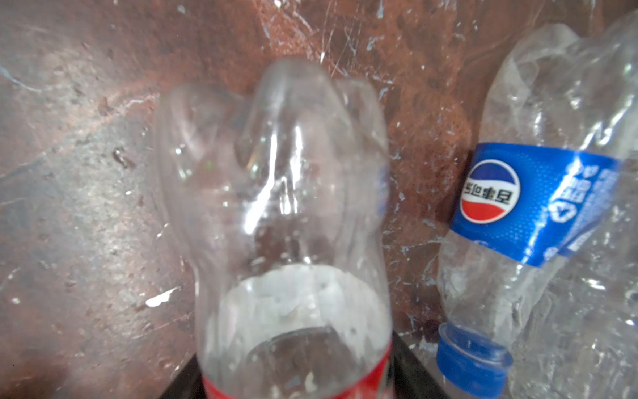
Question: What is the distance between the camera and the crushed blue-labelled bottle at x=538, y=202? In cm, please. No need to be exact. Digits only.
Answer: 10

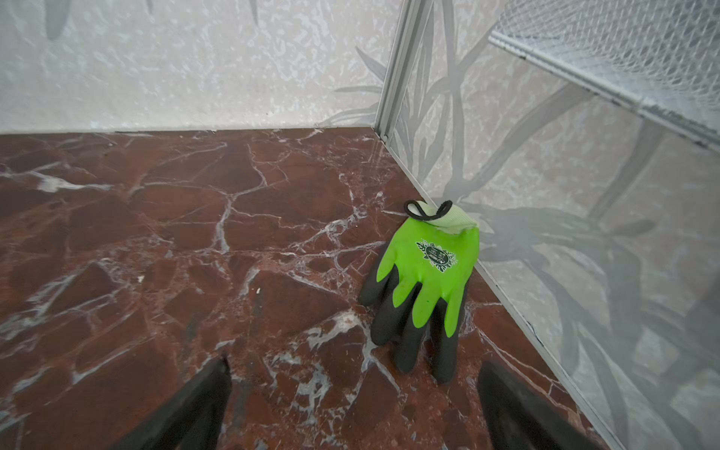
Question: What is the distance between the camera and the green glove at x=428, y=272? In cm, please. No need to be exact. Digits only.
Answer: 26

